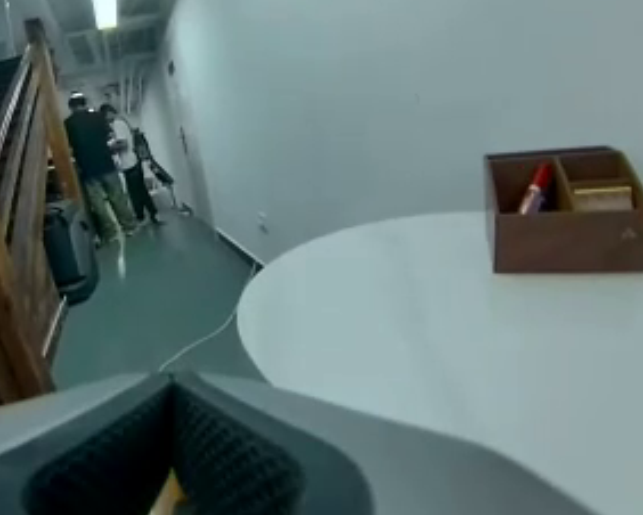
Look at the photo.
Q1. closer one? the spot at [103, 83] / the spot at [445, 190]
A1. the spot at [445, 190]

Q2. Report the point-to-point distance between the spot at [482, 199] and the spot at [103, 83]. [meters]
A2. 4.59 metres

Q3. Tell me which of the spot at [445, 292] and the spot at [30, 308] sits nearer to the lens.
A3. the spot at [445, 292]

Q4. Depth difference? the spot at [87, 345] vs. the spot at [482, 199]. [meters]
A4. 0.80 metres

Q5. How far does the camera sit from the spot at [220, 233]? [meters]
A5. 3.18 metres

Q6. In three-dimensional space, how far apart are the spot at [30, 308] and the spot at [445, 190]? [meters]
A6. 1.75 metres

